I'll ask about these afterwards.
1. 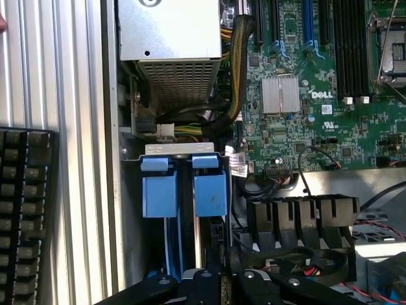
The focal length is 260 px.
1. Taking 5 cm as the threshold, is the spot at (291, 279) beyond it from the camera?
yep
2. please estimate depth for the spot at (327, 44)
about 30.7 cm
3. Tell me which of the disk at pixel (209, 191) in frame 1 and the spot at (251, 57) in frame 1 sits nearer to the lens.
the disk at pixel (209, 191) in frame 1
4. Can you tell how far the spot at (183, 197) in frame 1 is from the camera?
about 18.9 cm
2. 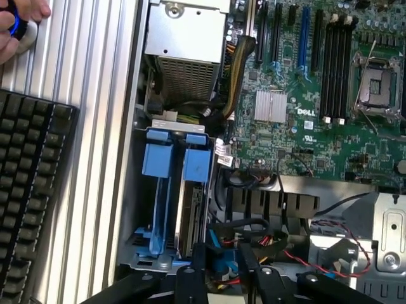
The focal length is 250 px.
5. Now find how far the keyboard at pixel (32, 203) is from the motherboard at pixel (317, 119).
about 39.6 cm
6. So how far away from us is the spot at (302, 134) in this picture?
about 35.1 cm
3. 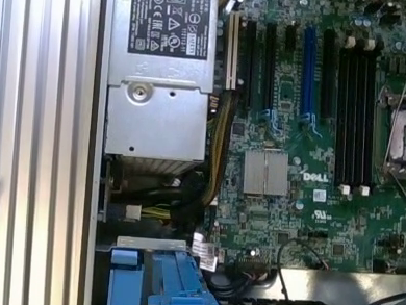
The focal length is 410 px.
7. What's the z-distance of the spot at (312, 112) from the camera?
about 41.9 cm
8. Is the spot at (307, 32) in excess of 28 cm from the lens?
yep
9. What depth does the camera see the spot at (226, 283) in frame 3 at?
about 39.3 cm
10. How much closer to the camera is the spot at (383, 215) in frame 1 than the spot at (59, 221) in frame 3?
11.1 cm
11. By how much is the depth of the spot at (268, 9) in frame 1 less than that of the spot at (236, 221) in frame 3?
9.5 cm
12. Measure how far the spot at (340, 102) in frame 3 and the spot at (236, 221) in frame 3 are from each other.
about 16.1 cm
